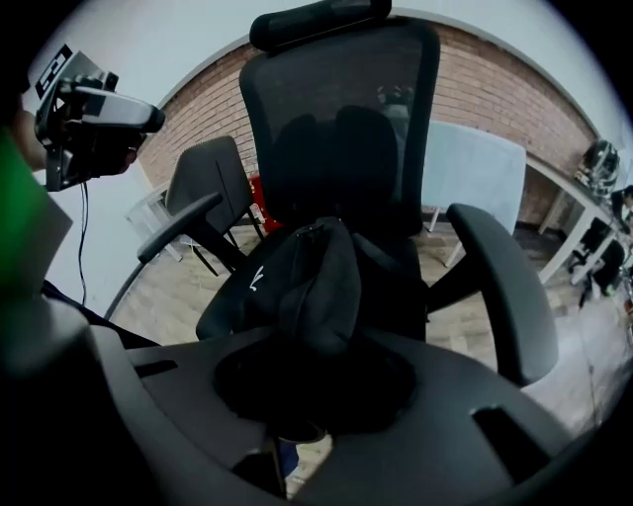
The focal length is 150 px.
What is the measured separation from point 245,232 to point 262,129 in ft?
3.918

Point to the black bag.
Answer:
(307, 281)

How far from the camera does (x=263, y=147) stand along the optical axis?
351 millimetres

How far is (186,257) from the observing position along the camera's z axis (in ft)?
4.461

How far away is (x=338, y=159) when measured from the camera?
0.317 metres

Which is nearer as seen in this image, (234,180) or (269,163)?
(269,163)

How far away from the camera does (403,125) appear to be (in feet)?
0.749

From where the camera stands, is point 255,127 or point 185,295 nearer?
point 255,127

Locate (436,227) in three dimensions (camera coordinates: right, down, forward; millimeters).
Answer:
(941, -185, 997)

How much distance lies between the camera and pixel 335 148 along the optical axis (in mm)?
306

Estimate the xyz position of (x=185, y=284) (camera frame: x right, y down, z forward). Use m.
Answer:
(-1.185, 0.296, 1.066)

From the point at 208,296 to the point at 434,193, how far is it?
4.595ft

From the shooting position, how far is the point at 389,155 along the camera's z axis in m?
0.272

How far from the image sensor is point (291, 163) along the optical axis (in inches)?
14.03

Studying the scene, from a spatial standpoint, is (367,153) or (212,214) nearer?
(367,153)

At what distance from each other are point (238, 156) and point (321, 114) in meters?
0.512

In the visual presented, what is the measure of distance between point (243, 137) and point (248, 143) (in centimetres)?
5.9

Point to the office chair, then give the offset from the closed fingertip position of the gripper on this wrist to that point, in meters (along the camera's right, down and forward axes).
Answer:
(342, 127), offset (0.062, -0.328, 0.169)

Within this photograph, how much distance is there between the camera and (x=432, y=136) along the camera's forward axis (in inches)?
11.62
